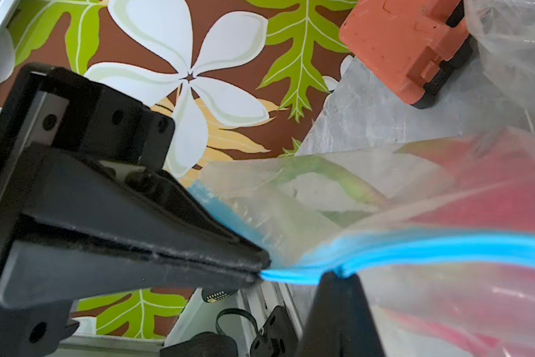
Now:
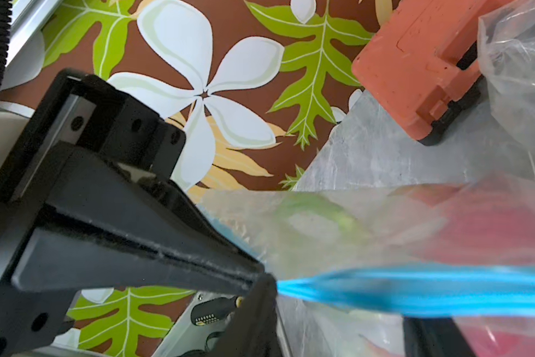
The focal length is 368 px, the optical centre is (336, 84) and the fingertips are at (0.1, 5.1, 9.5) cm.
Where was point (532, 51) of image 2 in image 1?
[523, 4]
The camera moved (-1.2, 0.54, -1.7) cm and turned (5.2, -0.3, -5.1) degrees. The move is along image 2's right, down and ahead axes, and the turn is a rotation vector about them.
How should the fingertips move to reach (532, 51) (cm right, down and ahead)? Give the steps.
Same point in image 1: (523, 4)
Lens distortion: small
Without the rotation = (523, 4) rotated by (-5.2, 0.3, 5.1) degrees = (528, 55)
Parallax in x = 528 - 532 = -4 px, too small to triangulate
Estimated depth ~ 24.4 cm
Right of the camera ~ 13.0 cm
Down from the camera ~ -2.0 cm
From the fingertips = (right, down, depth) - fingertips = (13.0, -2.0, 24.4) - (0.1, 5.1, 9.5) = (12.9, -7.1, 14.9) cm
Would the fingertips close on that exact spot? no
